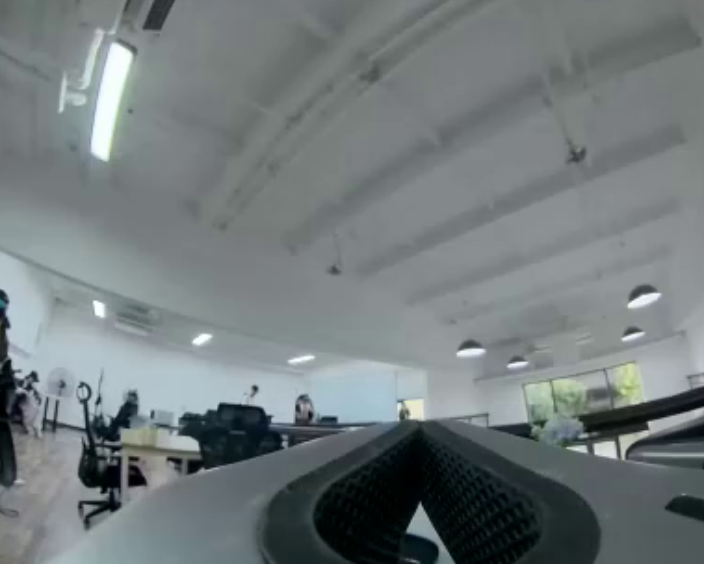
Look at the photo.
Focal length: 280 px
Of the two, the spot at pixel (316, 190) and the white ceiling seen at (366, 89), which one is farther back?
The spot at pixel (316, 190) is further away.

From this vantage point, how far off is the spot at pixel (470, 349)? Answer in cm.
I'd say 457.5 cm.

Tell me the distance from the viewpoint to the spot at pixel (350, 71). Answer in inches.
Roughly 76.0 in from the viewpoint.

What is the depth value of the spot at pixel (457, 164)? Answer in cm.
Approximately 281.2 cm.

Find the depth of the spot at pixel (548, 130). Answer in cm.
Depth: 221.3 cm.

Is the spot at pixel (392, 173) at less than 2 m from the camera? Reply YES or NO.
NO.

